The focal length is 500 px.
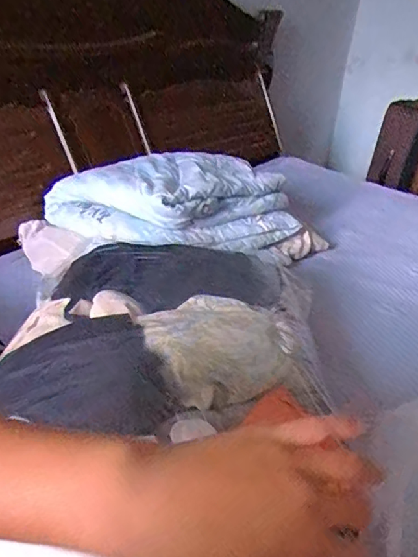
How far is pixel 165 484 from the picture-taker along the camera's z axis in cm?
22.1

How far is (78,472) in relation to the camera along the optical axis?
8.55 inches

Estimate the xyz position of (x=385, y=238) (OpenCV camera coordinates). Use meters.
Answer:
(0.523, -0.116, 1.490)

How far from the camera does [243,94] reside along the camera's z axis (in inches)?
75.57

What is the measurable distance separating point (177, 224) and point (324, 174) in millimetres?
1018

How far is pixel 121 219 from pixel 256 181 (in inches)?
14.65

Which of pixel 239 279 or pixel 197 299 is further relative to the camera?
pixel 239 279

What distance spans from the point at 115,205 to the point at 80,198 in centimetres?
11.7

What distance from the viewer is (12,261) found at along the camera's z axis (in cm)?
109.1

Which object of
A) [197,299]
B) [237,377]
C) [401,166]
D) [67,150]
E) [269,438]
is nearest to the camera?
[269,438]

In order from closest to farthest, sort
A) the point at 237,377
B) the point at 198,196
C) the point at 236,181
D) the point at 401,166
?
the point at 237,377, the point at 198,196, the point at 236,181, the point at 401,166

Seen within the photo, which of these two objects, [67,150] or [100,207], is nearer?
[100,207]

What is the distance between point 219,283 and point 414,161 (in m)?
1.707

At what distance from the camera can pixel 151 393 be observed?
1.813 feet

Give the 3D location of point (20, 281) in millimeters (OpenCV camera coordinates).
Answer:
(-395, 7, 1066)

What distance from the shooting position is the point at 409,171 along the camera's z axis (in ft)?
7.250

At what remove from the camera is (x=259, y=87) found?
1.957m

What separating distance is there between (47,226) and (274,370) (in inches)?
27.89

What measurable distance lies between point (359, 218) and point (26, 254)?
39.22 inches

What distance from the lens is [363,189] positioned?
1.820m

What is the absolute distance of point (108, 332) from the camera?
63.8 cm

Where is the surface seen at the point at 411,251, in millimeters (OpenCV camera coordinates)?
(586, -78, 1445)

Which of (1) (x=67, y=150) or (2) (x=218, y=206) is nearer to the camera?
(2) (x=218, y=206)
